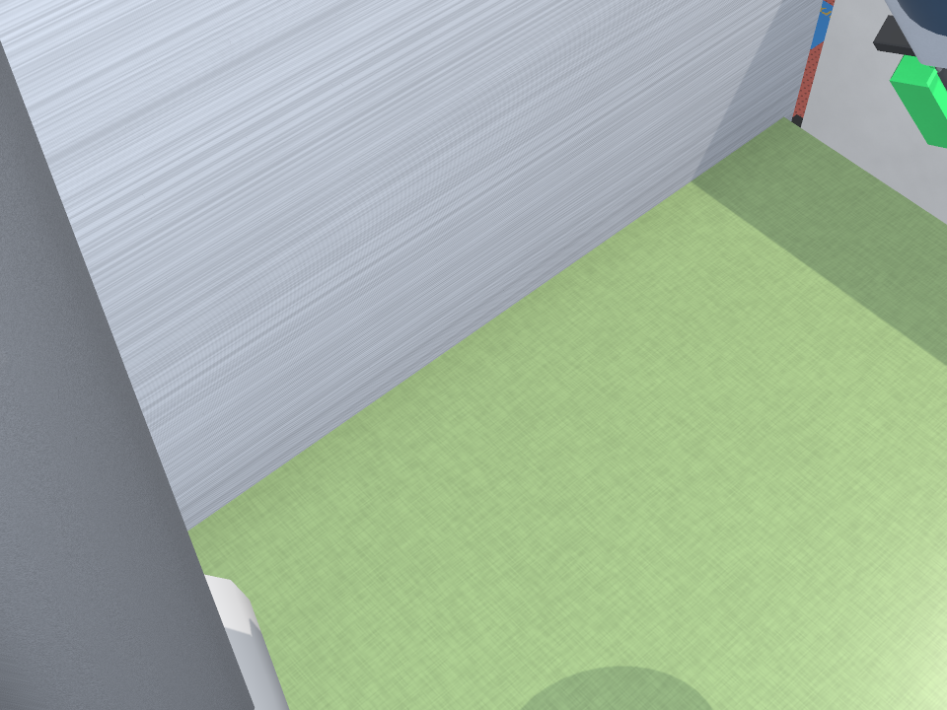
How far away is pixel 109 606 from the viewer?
13.88 inches

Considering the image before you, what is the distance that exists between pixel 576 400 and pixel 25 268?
57.3 cm

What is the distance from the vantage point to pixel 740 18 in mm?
835

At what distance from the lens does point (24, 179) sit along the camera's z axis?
25.8cm

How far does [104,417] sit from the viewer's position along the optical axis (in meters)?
0.31

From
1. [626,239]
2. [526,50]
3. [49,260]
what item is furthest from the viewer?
[626,239]

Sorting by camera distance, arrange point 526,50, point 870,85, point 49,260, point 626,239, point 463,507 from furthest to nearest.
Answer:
point 870,85
point 626,239
point 463,507
point 526,50
point 49,260

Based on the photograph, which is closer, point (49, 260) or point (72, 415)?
point (49, 260)

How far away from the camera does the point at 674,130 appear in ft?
2.84

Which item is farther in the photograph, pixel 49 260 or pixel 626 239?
pixel 626 239

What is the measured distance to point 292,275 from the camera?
0.68 m

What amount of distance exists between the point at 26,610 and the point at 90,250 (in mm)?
261

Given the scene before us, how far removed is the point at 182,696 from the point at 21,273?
19.3 centimetres

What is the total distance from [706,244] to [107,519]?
0.63m

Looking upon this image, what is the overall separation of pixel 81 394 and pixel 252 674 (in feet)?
0.79

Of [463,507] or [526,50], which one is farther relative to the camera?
[463,507]

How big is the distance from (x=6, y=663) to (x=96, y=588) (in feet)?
0.12

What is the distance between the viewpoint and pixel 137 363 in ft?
2.08

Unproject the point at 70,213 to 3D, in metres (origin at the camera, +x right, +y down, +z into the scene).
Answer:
(-0.166, -0.058, 0.545)

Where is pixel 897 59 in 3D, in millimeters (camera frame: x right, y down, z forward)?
(303, -211, 945)

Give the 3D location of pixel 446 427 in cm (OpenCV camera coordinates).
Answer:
(-1.6, 4.4, 80.2)

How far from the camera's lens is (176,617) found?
1.274 ft

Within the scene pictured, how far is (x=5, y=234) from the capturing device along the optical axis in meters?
0.26
